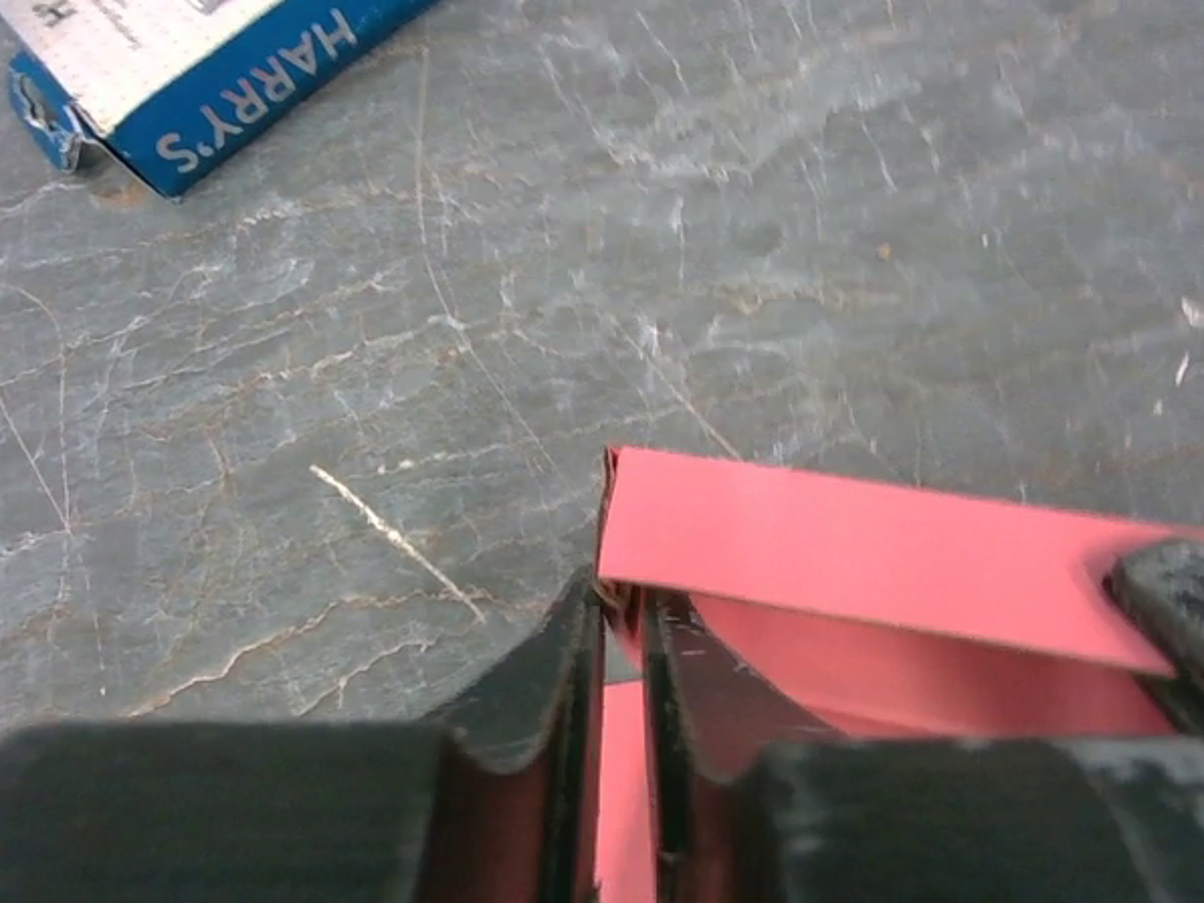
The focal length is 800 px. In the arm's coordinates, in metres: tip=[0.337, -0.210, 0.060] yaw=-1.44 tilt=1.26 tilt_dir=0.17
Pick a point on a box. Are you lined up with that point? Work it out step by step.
Box: pixel (160, 81)
Where the gripper would land if it went straight down: (624, 590)
Error right in the image ≈ -0.142 m
Error up in the image ≈ 0.163 m
Image right, in the arm's axes = (cos(yaw), sin(yaw)) = (cos(-1.44), sin(-1.44)) = (0.130, -0.991)
Image up, in the arm's axes = (-sin(yaw), cos(yaw)) = (0.991, 0.130)
Move = error right · image right + error up · image up = -0.142 · (0.130, -0.991) + 0.163 · (0.991, 0.130) = (0.143, 0.162) m
New position = tip + move = (0.337, -0.210) + (0.143, 0.162) = (0.480, -0.048) m
Length of the move = √(0.143² + 0.162²) = 0.216 m
Lined up (within 0.02 m)? 0.216 ≥ 0.02, so no
